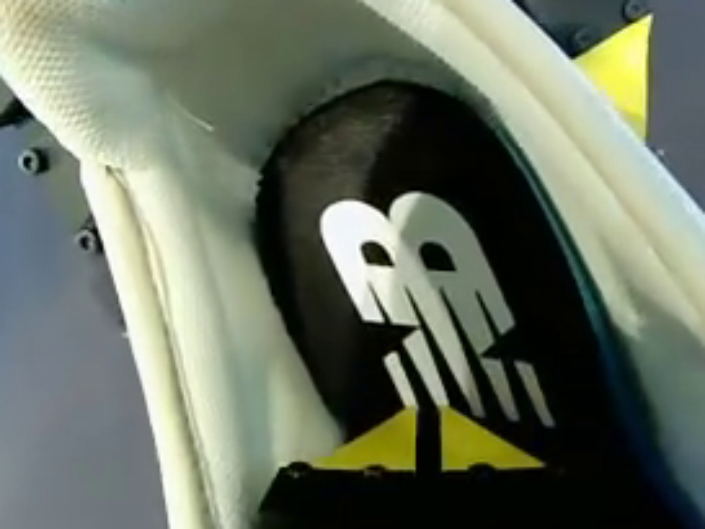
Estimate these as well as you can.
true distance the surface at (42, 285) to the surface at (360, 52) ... 7.0 inches
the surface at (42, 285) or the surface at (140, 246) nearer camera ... the surface at (140, 246)
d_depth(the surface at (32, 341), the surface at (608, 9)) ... 4.9 inches
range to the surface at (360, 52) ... 3.3 inches
